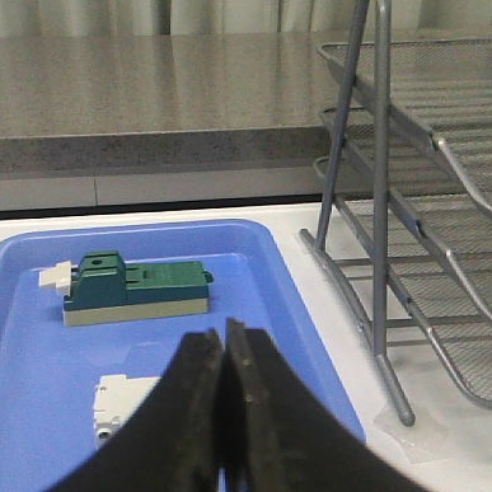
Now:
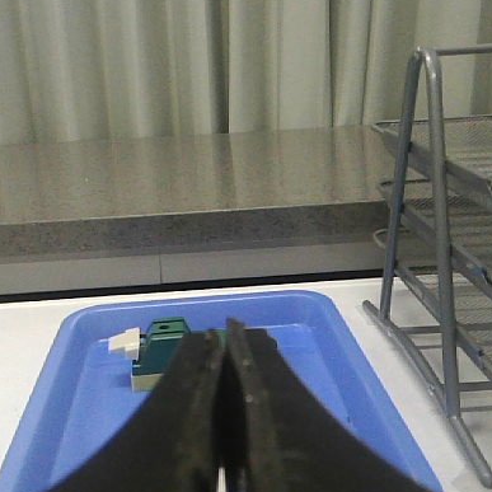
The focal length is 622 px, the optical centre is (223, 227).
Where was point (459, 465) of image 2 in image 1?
[381, 403]
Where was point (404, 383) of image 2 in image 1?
[335, 316]
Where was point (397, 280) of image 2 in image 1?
[334, 212]
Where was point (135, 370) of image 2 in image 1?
[67, 306]
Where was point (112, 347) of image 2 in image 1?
[43, 283]
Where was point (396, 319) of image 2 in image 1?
[330, 250]
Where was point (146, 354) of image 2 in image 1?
[79, 290]
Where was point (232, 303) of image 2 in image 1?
[169, 232]
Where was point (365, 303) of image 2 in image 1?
[302, 231]
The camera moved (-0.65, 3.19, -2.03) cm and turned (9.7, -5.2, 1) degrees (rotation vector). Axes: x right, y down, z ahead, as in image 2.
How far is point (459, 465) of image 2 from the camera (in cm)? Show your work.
Match in image 1: (381, 403)
Lens distortion: small
Without the rotation = (381, 403) rotated by (-9.7, 5.2, -1) degrees = (460, 527)
Shift in y = 527 − 465 = 62 px
Pixels from centre = 527 − 227 = 300 px
Depth = (focal length × move down − pixels from centre × move ahead) / shift = (622 × 3.19 − 300 × (-2.03)) / 62 = (1984.18 − (-609)) / 62 = 2593.18 / 62 = 41.8 cm
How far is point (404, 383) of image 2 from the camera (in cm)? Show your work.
Match in image 1: (335, 316)
Lens distortion: small
Without the rotation = (335, 316) rotated by (-9.7, 5.2, -1) degrees = (403, 428)
Shift in y = 428 − 383 = 45 px
Pixels from centre = 428 − 227 = 201 px
Depth = (focal length × move down − pixels from centre × move ahead) / shift = (622 × 3.19 − 201 × (-2.03)) / 45 = (1984.18 − (-408.03)) / 45 = 2392.21 / 45 = 53.2 cm
